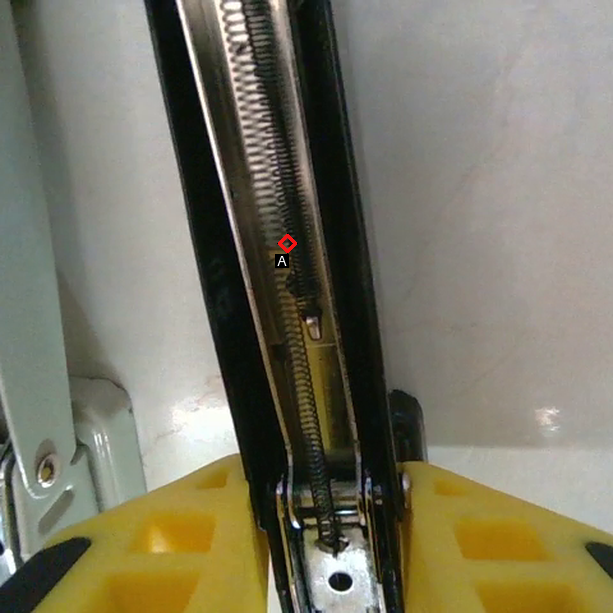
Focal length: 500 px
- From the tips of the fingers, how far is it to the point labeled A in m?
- 0.049 m
